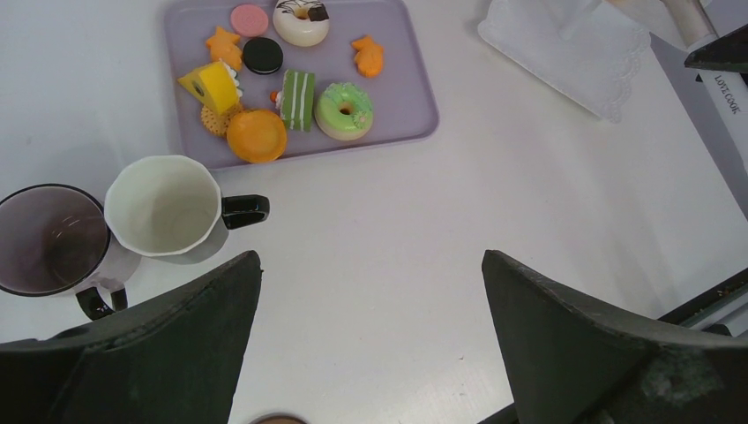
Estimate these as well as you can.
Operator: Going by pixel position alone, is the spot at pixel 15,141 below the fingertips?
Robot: no
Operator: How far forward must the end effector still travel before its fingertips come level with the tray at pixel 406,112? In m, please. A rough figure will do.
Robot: 0.33 metres
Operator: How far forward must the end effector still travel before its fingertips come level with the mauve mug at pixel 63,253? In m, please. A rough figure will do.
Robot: 0.12 metres
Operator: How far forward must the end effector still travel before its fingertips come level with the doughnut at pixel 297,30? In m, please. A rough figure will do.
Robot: 0.37 metres
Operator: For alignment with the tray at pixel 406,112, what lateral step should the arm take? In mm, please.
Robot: right: 41 millimetres
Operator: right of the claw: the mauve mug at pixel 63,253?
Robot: no
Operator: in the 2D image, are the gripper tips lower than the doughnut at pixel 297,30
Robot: yes
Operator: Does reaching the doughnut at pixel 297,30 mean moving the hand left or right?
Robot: left
